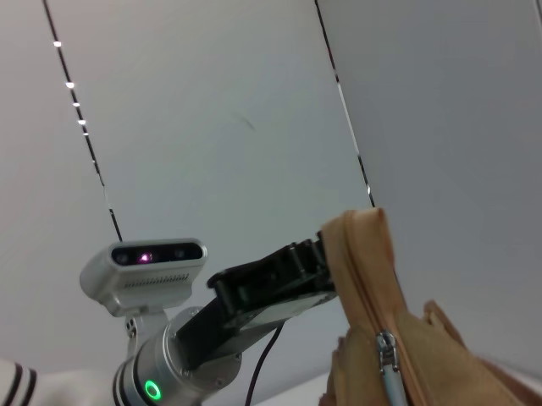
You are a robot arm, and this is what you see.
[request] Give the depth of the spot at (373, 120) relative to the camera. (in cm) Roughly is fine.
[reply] Roughly 85 centimetres from the viewpoint.
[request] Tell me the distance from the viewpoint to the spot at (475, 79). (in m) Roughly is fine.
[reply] Depth: 0.63 metres.
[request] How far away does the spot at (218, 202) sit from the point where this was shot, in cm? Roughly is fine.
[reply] 82 centimetres, roughly.
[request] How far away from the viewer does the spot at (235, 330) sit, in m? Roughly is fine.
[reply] It's about 0.32 metres away.
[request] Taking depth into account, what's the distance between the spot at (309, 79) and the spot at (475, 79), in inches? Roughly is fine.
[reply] I get 13 inches.
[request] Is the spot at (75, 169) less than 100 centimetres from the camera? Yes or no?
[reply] yes
